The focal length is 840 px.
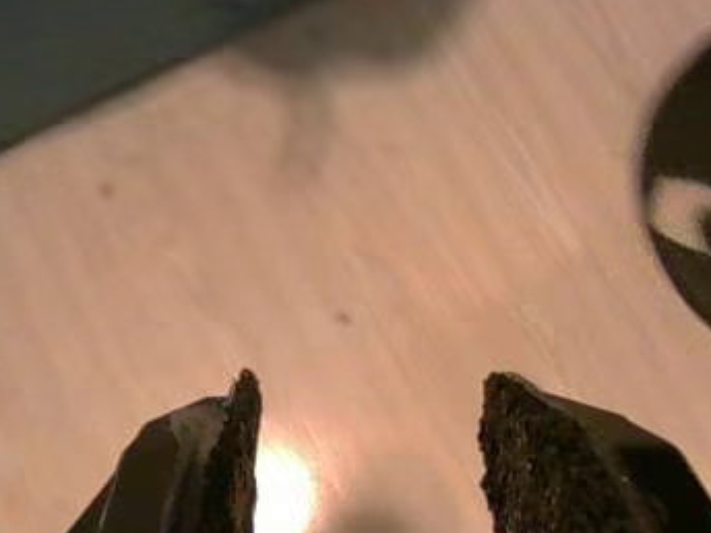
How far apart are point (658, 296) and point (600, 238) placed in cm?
6.6

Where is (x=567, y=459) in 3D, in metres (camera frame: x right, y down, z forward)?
(0.021, 0.019, 0.082)

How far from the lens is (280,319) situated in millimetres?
677

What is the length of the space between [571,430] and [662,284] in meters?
0.662

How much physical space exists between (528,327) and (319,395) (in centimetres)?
17.4

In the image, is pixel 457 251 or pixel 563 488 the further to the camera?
pixel 457 251

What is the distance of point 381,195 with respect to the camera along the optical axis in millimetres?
701

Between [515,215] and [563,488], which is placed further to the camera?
[515,215]

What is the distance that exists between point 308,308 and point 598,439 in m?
0.604

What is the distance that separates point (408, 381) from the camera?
66.1 cm

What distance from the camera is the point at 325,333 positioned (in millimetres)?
672

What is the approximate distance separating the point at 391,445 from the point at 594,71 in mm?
360

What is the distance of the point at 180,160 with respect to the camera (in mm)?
695

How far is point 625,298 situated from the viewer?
2.310ft

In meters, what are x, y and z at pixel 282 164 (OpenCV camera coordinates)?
(-0.061, -0.082, 0.701)

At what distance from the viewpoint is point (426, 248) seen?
0.685 meters

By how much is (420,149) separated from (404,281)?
115 mm

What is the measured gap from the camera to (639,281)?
70.7 centimetres

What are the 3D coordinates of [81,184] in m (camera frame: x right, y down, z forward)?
(-0.224, -0.066, 0.684)

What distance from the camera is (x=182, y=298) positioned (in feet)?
2.215

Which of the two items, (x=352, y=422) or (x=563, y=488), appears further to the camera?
(x=352, y=422)
